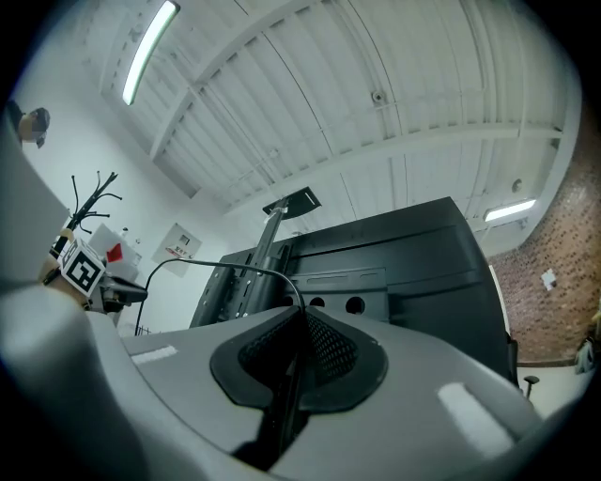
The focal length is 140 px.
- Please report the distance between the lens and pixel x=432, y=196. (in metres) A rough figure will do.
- Roughly 1.4 m from the viewpoint.
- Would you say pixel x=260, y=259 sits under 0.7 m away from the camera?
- yep
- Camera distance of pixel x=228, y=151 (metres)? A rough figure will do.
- Estimated at 1.4 m.
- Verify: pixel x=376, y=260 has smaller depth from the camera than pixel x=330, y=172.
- yep
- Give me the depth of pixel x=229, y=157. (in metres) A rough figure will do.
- I'd say 1.5 m.
